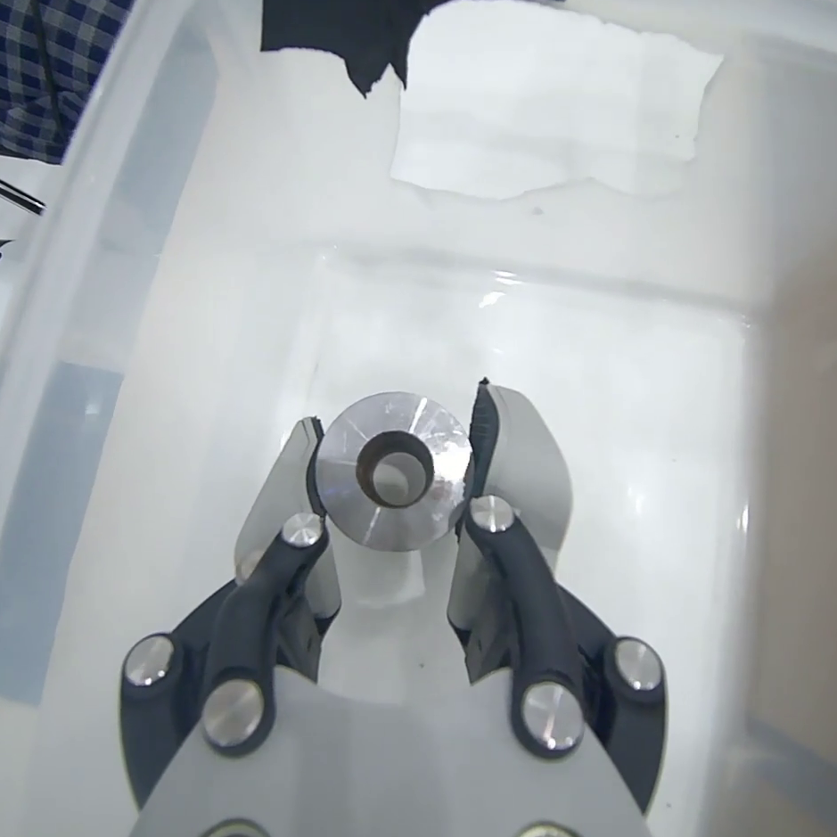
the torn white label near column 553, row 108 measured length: 7.1 cm
